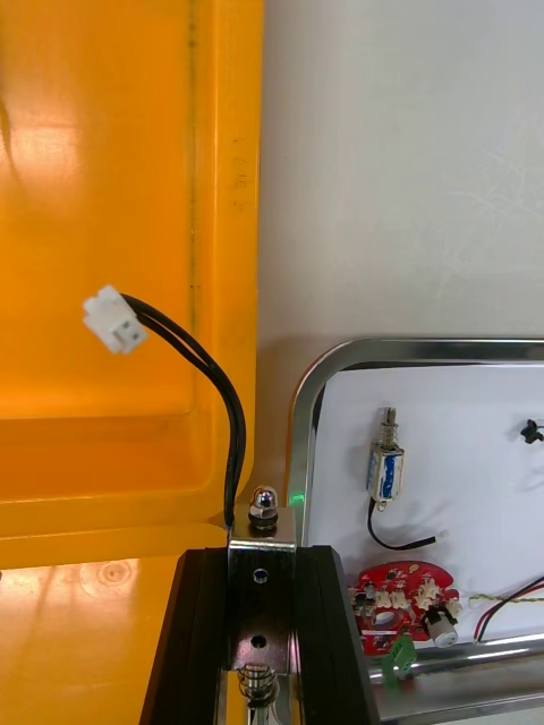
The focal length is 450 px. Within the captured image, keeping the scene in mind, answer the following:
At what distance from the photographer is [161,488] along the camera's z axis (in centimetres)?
17.3

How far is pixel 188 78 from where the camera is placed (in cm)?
19.5

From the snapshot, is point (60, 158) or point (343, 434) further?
point (343, 434)

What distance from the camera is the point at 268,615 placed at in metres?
0.092

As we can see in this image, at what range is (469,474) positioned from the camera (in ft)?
0.903

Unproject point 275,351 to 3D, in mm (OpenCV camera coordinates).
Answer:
(8, 0, 236)

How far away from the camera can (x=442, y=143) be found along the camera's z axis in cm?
22.5

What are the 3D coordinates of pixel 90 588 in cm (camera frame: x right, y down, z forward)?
(-9.7, 13.4, 24.9)

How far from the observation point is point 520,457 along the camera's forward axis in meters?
0.279

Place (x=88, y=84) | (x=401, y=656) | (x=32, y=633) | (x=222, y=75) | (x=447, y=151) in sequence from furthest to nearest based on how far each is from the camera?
(x=401, y=656), (x=32, y=633), (x=447, y=151), (x=88, y=84), (x=222, y=75)

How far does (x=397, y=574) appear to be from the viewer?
0.268 m

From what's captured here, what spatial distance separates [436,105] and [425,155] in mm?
24

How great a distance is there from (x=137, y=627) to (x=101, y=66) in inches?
11.61

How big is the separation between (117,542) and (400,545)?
18.7cm

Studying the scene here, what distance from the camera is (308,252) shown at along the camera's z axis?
0.226 metres

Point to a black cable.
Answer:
(234,419)

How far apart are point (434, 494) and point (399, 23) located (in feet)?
0.840

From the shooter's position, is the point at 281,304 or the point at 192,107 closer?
the point at 192,107
